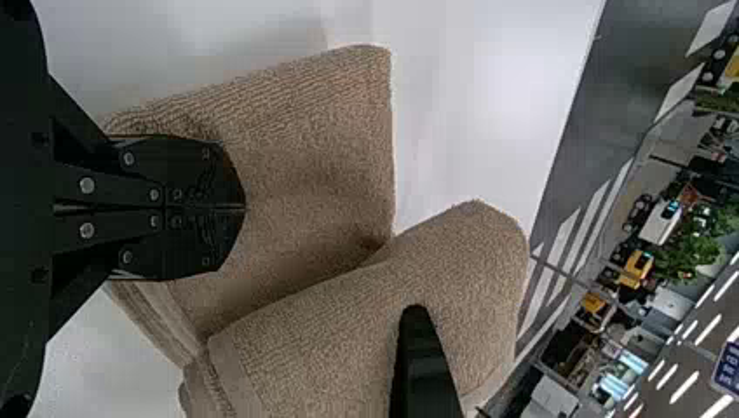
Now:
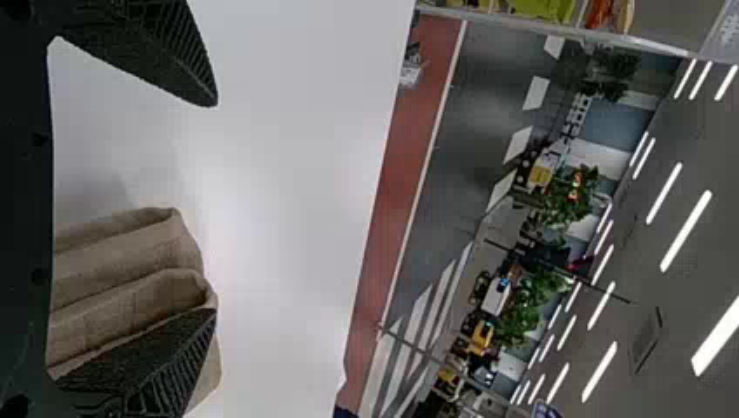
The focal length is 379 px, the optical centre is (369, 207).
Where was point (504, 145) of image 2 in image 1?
[691, 31]
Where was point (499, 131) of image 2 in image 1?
[687, 11]
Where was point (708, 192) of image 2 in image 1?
out of view
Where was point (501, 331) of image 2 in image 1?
[662, 264]
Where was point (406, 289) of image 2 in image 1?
[552, 212]
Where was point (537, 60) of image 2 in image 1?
out of view
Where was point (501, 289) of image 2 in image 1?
[667, 216]
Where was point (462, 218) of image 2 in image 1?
[622, 130]
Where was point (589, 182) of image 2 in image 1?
out of view
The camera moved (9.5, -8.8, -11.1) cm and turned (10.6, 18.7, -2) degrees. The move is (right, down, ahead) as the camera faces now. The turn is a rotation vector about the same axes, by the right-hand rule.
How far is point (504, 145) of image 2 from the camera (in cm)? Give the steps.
In image 1: (691, 31)
Lens distortion: small
Corrected for the turn = (691, 31) rotated by (-10.6, -18.7, 2) degrees = (512, 140)
Disparity in x = 512 - 504 = 8 px, too small to triangulate
Depth ≈ 570.8 cm
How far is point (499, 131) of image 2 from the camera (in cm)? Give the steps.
In image 1: (687, 11)
Lens distortion: small
Corrected for the turn = (687, 11) rotated by (-10.6, -18.7, 2) degrees = (508, 125)
Disparity in x = 508 - 499 = 9 px, too small to triangulate
Depth ≈ 506.0 cm
